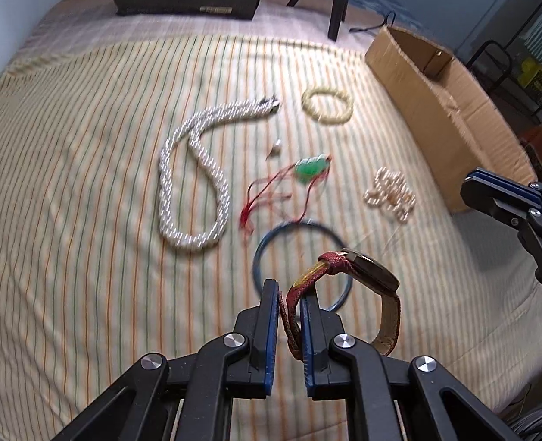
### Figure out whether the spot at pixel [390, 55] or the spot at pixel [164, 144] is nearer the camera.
The spot at pixel [164, 144].

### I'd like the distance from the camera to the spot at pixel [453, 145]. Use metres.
0.201 m.

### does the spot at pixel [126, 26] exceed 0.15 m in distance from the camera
Yes.

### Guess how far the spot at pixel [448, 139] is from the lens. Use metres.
0.205 m.

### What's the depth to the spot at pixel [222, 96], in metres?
0.230 m.

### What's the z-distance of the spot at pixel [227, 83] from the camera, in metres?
0.239 m.

